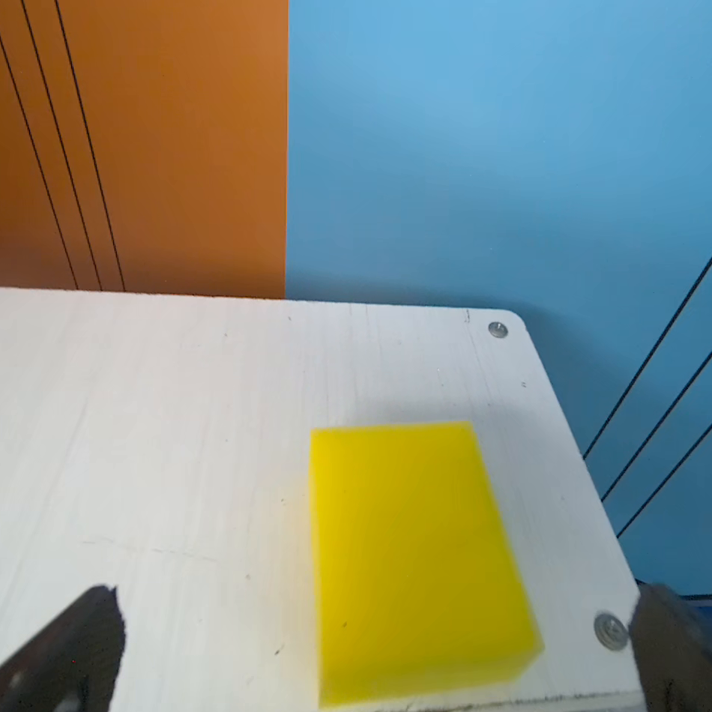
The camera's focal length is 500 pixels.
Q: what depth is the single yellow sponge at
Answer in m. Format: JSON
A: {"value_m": 0.171}
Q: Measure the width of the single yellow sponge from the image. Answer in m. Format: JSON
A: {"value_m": 0.069}
